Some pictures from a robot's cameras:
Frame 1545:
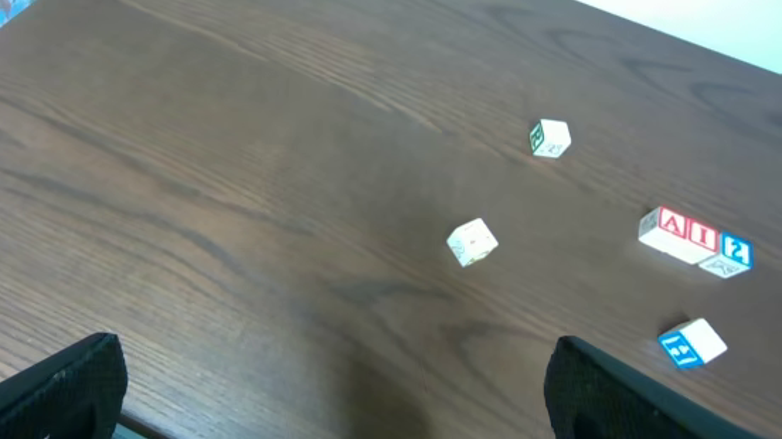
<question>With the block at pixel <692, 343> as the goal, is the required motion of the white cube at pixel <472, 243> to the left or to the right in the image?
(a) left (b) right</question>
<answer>(b)</answer>
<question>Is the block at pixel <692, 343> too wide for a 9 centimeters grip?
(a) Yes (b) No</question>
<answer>(b)</answer>
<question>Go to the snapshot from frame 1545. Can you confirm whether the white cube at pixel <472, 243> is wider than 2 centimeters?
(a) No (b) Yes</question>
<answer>(b)</answer>
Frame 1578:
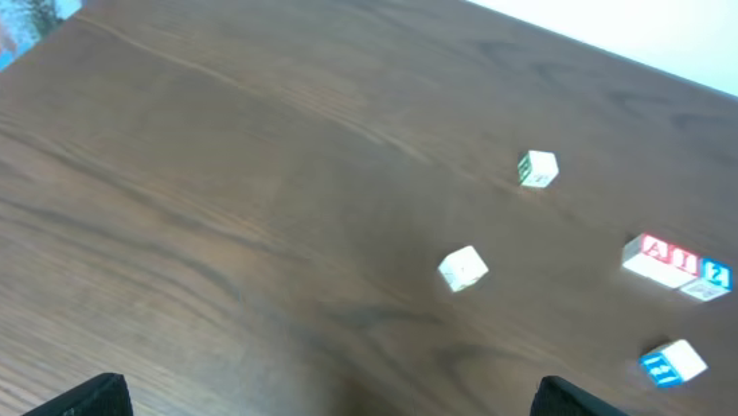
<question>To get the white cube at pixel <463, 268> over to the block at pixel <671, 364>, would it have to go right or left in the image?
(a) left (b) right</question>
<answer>(b)</answer>
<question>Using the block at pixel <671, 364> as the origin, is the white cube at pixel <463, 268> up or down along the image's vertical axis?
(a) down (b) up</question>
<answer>(b)</answer>
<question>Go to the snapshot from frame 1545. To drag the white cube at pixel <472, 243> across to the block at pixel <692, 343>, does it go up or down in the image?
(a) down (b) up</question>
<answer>(a)</answer>
